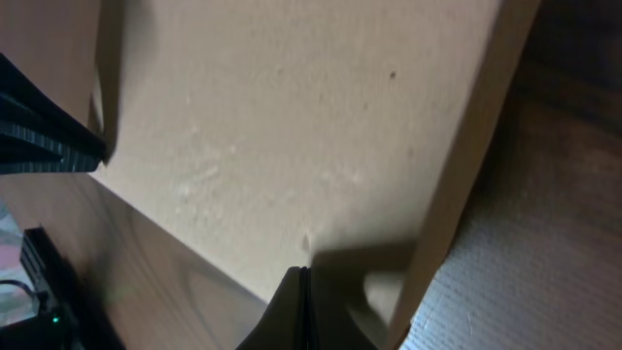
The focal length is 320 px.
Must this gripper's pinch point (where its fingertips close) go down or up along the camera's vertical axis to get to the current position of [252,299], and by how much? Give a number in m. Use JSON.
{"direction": "down", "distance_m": 0.065}

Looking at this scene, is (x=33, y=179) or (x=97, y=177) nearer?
(x=97, y=177)

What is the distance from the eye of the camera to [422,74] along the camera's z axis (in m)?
0.08

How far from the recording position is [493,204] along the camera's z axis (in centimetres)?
15.7

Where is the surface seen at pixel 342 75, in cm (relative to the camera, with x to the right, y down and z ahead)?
(1.0, -2.8, 8.9)

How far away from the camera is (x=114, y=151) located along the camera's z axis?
0.16 m

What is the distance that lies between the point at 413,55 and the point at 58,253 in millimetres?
582

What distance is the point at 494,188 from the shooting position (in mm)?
157

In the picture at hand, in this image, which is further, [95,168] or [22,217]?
[22,217]

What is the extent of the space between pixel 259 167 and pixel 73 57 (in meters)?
0.46

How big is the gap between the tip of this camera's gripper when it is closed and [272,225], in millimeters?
23

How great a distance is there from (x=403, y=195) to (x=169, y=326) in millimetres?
319

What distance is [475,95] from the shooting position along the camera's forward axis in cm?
7.6

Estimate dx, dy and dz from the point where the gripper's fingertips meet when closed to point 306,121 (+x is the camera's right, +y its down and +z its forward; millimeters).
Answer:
(0, -51, 1)

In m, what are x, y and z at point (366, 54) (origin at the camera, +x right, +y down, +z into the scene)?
(0.016, -0.032, 0.085)

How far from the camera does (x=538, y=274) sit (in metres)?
0.15

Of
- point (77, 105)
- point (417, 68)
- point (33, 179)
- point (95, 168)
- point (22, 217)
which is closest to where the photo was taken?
point (417, 68)

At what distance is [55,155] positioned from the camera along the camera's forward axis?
0.15 m

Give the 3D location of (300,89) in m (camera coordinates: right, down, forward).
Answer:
(-0.002, -0.026, 0.096)

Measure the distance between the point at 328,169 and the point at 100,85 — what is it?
145 millimetres

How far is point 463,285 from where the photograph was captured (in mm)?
165

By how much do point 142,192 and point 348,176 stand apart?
104mm

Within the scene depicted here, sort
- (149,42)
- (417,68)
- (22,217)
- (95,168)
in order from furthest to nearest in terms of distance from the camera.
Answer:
1. (22,217)
2. (95,168)
3. (149,42)
4. (417,68)

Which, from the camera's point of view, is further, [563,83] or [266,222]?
[563,83]

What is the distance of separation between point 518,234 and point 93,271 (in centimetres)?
46.7

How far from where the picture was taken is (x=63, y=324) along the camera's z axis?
0.39 metres

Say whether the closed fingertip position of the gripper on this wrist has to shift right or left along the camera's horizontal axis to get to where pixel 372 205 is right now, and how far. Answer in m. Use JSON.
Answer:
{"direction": "right", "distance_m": 0.018}
